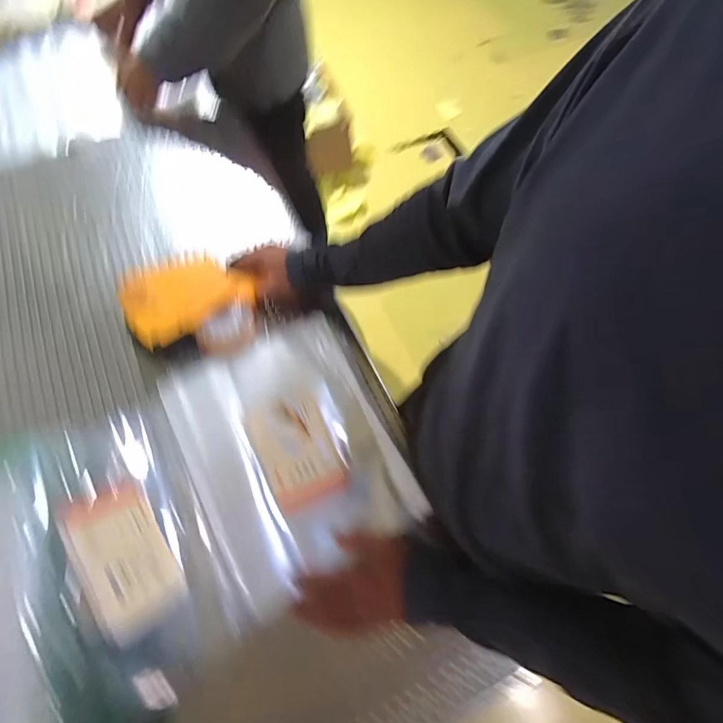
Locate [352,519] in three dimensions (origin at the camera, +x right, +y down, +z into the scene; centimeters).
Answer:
(-1.1, 19.3, 48.3)

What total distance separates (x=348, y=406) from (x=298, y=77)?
79.7 cm

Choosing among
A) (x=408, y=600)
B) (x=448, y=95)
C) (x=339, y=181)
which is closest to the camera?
(x=408, y=600)

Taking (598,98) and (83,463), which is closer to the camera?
(598,98)

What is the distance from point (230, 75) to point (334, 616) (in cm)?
99.5

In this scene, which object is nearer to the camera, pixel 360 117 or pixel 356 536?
pixel 356 536

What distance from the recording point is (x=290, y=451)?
51.2 cm

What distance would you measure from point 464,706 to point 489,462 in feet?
0.972

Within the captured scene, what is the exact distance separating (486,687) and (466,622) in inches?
3.91

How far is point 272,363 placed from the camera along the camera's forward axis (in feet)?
1.791

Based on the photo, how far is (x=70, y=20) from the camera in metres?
0.858

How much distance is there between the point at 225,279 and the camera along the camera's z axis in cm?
56.5

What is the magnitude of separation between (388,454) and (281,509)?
15.0 centimetres

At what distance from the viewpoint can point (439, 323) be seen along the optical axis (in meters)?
0.513

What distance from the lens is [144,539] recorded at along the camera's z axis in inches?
17.91

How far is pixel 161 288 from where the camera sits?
540mm

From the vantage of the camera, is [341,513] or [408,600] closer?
[408,600]

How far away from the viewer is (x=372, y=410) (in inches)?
21.18

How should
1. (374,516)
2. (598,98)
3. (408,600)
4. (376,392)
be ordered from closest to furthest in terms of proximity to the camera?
(598,98) < (408,600) < (374,516) < (376,392)

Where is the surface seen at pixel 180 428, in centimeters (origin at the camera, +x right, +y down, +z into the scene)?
(-25.1, 9.3, 54.1)

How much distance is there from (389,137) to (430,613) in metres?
2.129

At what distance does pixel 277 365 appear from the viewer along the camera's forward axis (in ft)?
1.791

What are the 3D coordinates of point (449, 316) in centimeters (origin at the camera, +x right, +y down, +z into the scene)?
(11.0, -5.7, 50.0)
